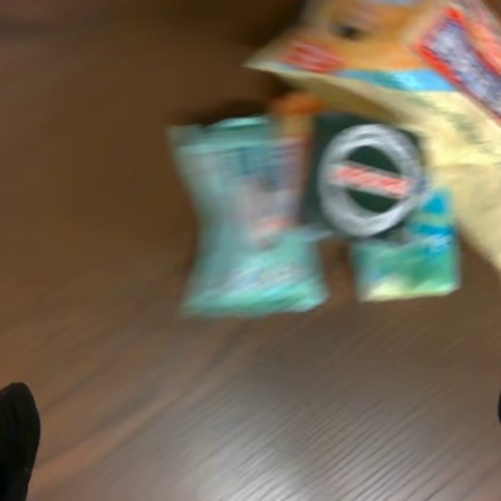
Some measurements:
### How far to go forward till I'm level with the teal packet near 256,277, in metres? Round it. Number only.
0.17

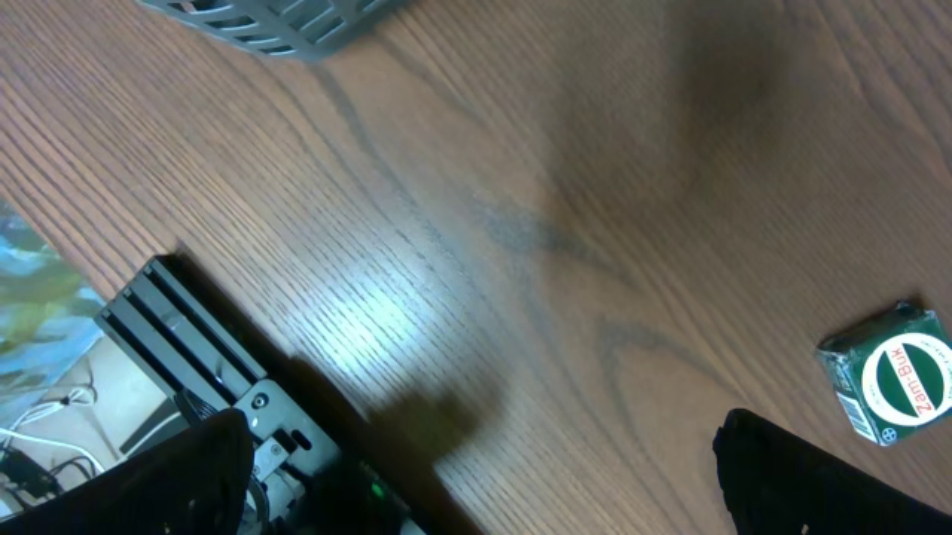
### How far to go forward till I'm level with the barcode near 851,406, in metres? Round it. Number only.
0.16

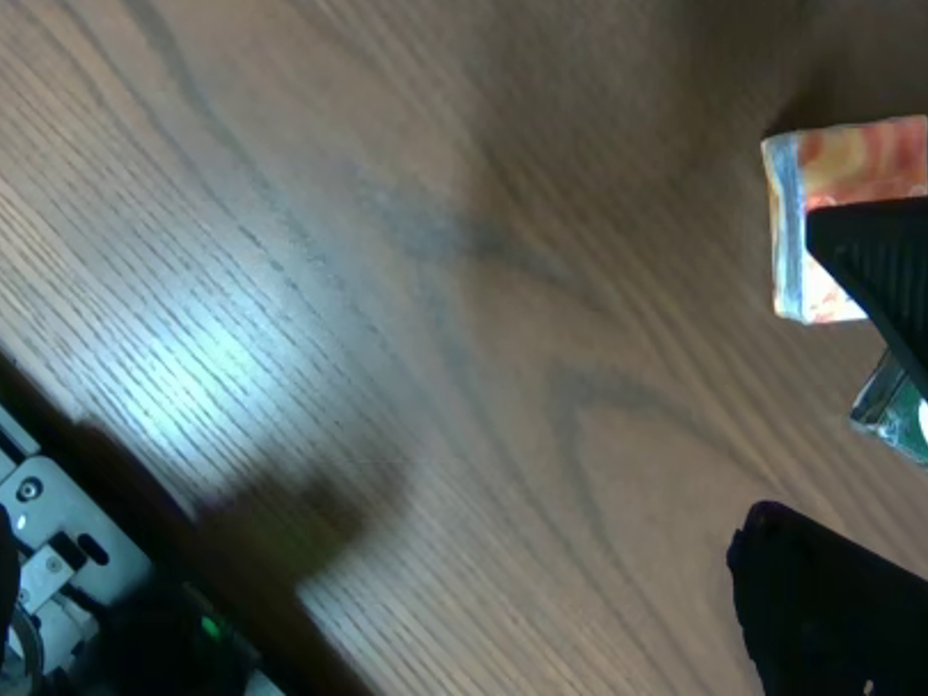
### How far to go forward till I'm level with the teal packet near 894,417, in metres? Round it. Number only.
0.17

